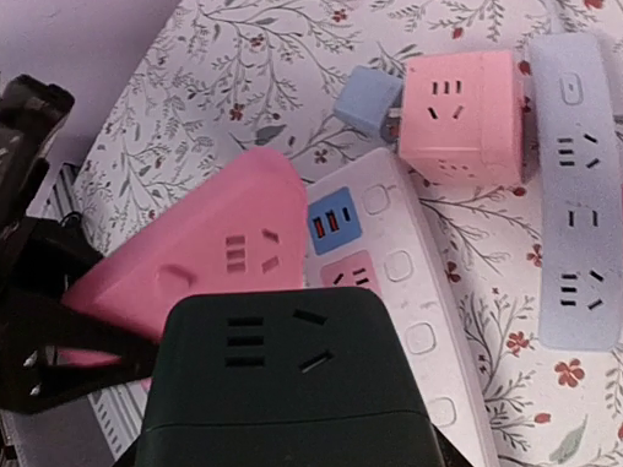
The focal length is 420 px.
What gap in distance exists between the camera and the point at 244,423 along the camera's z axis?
0.227 feet

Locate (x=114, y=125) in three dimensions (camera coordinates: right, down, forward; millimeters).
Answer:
(-261, -145, 503)

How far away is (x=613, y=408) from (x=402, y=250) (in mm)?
153

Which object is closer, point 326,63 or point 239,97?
point 326,63

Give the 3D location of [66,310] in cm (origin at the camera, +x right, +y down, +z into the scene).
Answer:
(-10.1, 3.2, 15.1)

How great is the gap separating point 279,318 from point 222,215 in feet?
0.258

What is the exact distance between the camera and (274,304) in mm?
99

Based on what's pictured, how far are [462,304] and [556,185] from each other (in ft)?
0.287

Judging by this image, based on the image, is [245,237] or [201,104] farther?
[201,104]

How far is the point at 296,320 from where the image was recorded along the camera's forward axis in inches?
3.77

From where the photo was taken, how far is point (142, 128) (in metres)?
0.458

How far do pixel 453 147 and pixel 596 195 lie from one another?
0.079 metres

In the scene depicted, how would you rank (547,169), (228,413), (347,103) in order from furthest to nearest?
(347,103) → (547,169) → (228,413)

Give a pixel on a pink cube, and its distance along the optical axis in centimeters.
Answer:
[461, 115], 19.1 centimeters

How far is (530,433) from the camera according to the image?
7.71 inches

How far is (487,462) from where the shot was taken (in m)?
0.182

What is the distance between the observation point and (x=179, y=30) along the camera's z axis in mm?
457

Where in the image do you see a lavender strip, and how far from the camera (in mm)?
[581,189], 181 mm

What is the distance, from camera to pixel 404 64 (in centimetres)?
28.0
